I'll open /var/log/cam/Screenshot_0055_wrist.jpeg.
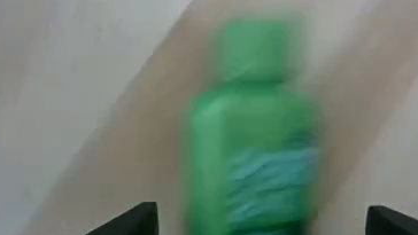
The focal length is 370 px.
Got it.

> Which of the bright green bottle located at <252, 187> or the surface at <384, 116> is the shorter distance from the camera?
The bright green bottle located at <252, 187>
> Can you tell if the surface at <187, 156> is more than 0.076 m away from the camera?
Yes
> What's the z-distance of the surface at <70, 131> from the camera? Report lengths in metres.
0.096 m
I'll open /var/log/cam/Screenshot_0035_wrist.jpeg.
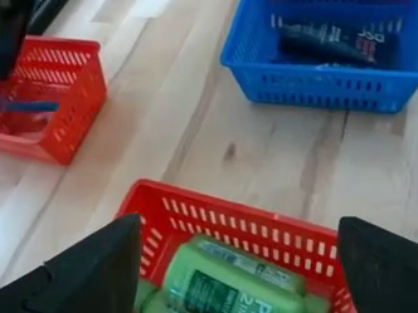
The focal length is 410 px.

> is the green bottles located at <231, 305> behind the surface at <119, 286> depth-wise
Yes
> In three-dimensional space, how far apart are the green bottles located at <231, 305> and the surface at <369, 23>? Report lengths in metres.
0.278 m
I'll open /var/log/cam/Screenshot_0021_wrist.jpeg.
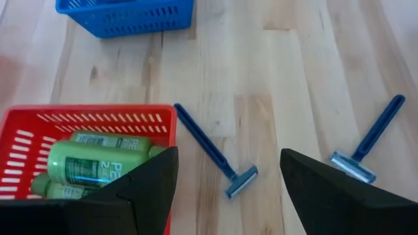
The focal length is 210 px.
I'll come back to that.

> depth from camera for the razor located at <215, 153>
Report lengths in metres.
0.212 m
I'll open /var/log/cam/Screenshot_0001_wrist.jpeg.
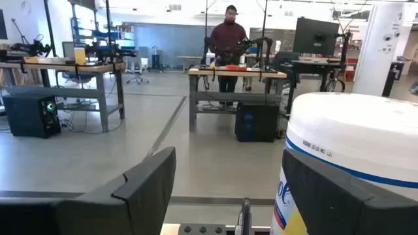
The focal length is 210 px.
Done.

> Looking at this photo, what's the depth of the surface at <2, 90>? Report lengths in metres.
2.687 m
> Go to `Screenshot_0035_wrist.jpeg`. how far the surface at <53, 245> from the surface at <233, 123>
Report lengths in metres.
0.176 m
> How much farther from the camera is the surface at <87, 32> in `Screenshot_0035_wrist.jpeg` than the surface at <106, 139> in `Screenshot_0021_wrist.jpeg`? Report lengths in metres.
0.260 m
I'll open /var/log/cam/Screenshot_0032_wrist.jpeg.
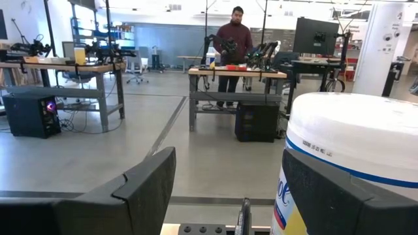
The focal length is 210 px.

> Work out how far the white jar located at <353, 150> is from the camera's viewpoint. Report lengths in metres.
0.127 m
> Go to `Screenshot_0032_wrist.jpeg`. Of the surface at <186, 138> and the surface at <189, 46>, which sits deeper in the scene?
The surface at <189, 46>
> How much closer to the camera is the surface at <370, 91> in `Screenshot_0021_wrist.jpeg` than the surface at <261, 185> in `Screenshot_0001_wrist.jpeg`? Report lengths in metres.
1.544 m
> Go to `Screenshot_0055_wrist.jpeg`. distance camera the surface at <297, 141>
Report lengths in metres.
0.091 m
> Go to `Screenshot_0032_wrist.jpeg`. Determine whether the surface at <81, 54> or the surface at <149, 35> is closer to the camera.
The surface at <81, 54>
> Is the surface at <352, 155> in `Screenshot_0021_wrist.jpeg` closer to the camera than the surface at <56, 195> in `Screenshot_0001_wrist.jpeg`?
Yes
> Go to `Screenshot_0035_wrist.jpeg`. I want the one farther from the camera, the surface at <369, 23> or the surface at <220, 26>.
The surface at <220, 26>
